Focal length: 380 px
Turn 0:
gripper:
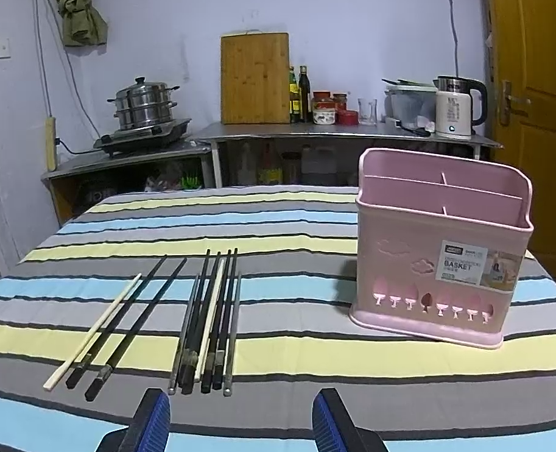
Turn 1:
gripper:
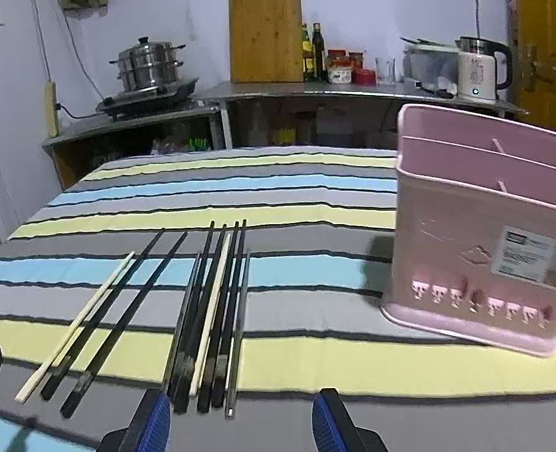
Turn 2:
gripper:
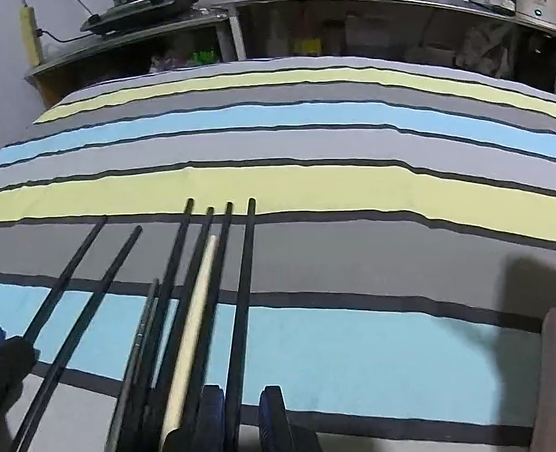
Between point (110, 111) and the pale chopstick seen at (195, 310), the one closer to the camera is the pale chopstick seen at (195, 310).
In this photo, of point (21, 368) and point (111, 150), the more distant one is point (111, 150).
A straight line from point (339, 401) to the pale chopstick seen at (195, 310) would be 0.2 feet long.
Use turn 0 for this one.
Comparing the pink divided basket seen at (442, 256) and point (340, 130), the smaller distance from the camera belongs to the pink divided basket seen at (442, 256).
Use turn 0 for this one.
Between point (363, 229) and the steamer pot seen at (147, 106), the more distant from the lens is the steamer pot seen at (147, 106).
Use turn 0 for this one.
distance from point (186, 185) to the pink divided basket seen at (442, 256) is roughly 4.1 feet
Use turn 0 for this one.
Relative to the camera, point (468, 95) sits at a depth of 4.0 feet.
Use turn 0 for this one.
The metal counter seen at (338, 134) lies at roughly 4.3 feet from the camera.
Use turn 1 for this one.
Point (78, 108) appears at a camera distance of 5.0 feet.
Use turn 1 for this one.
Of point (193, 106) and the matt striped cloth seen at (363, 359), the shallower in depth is the matt striped cloth seen at (363, 359).
